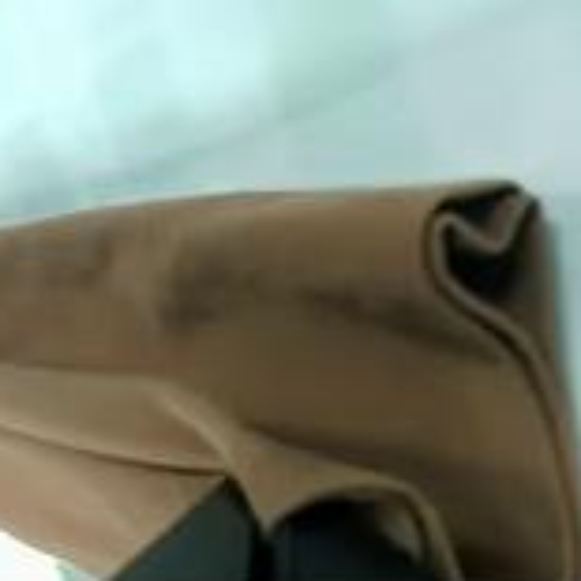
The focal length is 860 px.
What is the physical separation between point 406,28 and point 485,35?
2.0 centimetres

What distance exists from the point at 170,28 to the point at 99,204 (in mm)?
82

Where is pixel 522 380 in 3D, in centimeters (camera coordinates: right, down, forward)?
(5.1, 2.0, 18.9)

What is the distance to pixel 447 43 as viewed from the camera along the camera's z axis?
18.7cm

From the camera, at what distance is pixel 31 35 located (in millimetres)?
307

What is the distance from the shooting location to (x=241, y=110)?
0.240 metres

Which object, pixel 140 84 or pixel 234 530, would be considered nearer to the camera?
pixel 234 530

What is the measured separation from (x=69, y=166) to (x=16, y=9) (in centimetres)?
5.8

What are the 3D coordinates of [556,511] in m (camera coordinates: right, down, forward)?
(0.059, 0.049, 0.191)

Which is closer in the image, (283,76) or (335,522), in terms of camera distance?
(335,522)

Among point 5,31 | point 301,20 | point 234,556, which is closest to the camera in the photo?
point 234,556

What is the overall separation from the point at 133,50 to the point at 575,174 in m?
0.149

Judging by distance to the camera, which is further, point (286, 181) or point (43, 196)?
point (43, 196)

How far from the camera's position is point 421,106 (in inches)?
7.75

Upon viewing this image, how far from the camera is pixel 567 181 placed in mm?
176

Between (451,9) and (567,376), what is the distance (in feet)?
0.271

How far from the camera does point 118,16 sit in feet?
0.877

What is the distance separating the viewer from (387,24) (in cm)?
19.6

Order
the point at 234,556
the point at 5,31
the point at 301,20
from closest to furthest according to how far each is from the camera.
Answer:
the point at 234,556, the point at 301,20, the point at 5,31

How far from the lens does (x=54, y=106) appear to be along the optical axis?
0.310 m

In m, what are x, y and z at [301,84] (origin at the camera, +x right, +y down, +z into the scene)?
(0.003, -0.053, 0.221)

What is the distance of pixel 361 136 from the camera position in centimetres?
21.2
